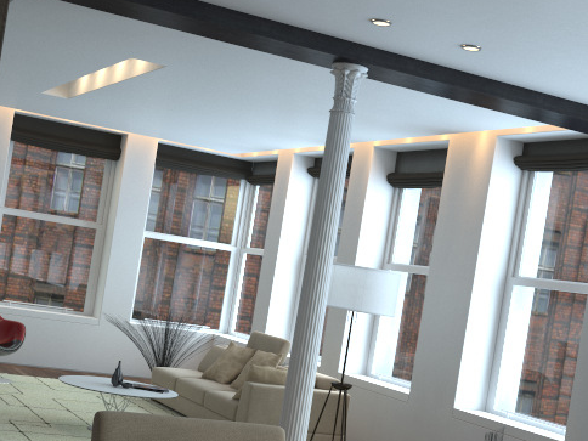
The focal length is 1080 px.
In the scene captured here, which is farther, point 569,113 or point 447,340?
point 447,340

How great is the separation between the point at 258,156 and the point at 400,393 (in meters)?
4.68

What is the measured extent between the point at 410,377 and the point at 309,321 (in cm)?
398

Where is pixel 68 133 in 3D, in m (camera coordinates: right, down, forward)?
(-2.79, -1.08, 13.31)

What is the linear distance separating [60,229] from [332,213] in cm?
742

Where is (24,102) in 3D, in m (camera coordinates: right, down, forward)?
(-2.95, -1.29, 11.83)

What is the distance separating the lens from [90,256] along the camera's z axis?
13539 millimetres

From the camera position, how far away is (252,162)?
14413mm

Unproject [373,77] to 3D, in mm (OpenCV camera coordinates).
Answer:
(505, -911, 6962)

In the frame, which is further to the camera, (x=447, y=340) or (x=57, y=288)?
(x=57, y=288)

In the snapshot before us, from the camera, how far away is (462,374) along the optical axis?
911 centimetres

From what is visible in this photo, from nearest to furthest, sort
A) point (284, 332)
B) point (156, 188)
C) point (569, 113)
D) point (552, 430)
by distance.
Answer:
1. point (569, 113)
2. point (552, 430)
3. point (284, 332)
4. point (156, 188)

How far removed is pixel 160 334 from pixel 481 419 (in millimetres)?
5865

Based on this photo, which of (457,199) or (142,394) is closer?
(142,394)

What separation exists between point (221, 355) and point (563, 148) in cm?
415

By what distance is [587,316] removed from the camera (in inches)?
309

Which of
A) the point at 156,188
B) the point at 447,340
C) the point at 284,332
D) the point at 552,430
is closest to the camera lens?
the point at 552,430

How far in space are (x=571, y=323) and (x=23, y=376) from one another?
6.17m

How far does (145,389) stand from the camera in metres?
9.07

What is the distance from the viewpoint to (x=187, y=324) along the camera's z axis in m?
14.1

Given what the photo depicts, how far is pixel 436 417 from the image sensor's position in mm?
9265

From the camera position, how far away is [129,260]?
1342cm

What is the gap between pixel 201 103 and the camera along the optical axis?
32.6ft
